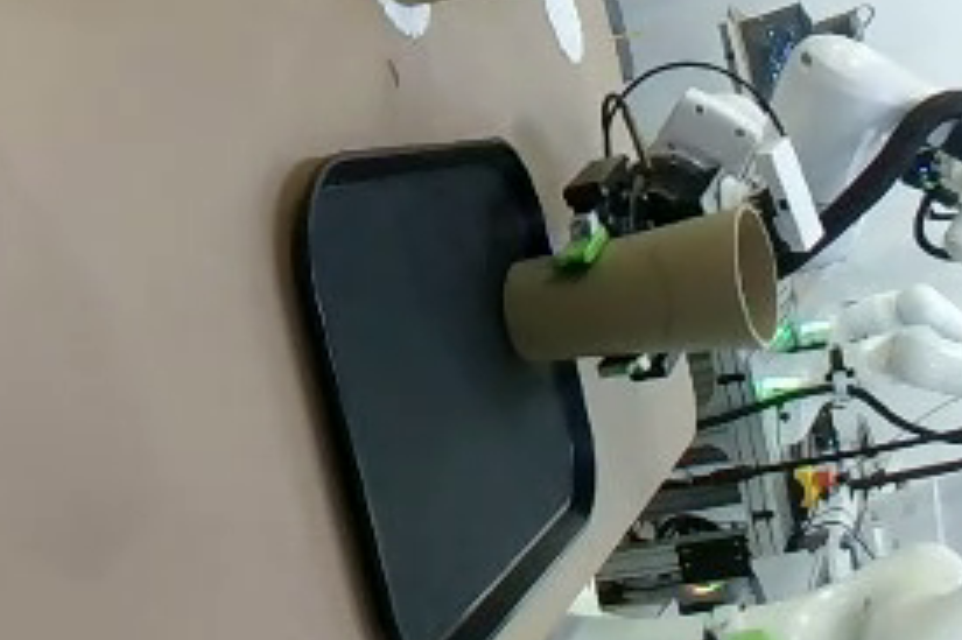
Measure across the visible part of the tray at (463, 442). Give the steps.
True size ≈ 26.5 cm
Edge pixels: (398, 153), (503, 620)
Apparent size = √((503 - 398)² + (620 - 153)²) = 479 px
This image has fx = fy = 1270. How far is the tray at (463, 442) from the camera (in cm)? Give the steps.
Distance = focal length × true size / apparent size = 1270 × 26.5 / 479 = 70.3 cm
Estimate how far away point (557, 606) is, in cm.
78.2
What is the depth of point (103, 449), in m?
0.423
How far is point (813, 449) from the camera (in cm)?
260.1
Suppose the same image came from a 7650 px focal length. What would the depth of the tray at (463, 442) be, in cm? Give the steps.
Distance = focal length × true size / apparent size = 7650 × 26.5 / 479 = 423.2 cm
